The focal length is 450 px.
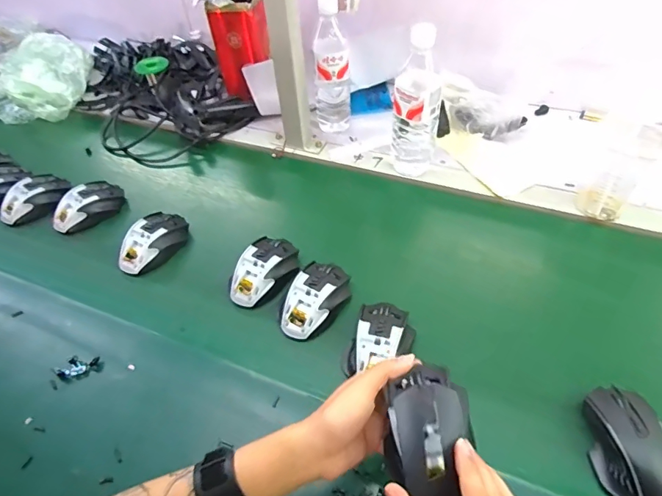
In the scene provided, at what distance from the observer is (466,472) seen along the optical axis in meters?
0.316

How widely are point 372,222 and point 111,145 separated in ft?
1.759

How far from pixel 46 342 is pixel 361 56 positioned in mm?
718

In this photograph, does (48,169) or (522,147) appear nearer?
(522,147)

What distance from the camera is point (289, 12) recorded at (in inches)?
25.69

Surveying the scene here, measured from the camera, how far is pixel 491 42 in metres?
0.838

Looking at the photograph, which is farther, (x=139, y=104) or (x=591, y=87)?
(x=139, y=104)

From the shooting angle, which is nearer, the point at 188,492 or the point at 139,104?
the point at 188,492

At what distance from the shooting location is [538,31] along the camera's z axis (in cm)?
80.8

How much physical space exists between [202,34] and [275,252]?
0.723 m

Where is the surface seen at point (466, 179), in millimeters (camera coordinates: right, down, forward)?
(220, -112, 743)

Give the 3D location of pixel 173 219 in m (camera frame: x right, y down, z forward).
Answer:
(-0.245, -0.044, 0.691)

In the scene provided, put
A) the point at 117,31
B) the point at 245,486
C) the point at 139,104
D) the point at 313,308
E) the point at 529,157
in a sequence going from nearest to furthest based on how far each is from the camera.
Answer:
1. the point at 245,486
2. the point at 313,308
3. the point at 529,157
4. the point at 139,104
5. the point at 117,31

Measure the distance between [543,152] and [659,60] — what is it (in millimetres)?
232

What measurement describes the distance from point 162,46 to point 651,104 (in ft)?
3.247

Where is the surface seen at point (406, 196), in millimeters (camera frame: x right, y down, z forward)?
(131, -90, 790)

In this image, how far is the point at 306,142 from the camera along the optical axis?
2.678ft

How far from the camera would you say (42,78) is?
933mm

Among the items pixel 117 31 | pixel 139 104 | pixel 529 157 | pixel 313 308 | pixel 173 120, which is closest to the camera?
pixel 313 308

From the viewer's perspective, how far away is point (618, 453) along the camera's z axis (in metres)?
0.431

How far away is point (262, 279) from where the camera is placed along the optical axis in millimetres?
600

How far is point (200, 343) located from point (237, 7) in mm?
591

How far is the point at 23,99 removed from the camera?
3.216 ft
